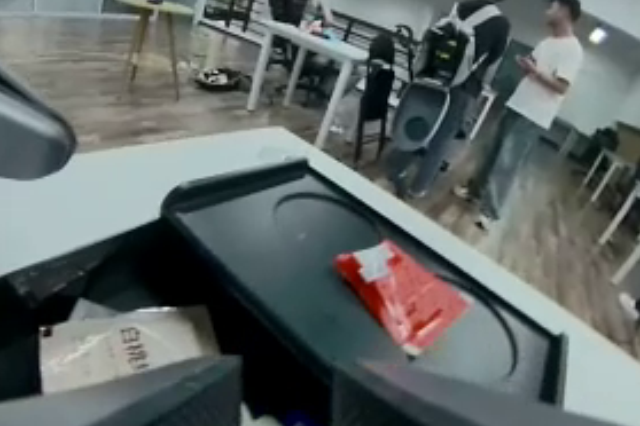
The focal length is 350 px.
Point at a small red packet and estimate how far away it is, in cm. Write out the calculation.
Pixel: (411, 301)
Edge pixels: (361, 250), (442, 331)
Size in pixels = sqrt((442 - 361)**2 + (331 - 250)**2) = 115 px
True size ~ 6.3 cm
Distance = focal length * true size / size in pixels = 350 * 6.3 / 115 = 19.2 cm
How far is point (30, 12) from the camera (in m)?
3.754
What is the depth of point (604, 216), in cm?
347.0
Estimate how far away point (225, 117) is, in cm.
256.0
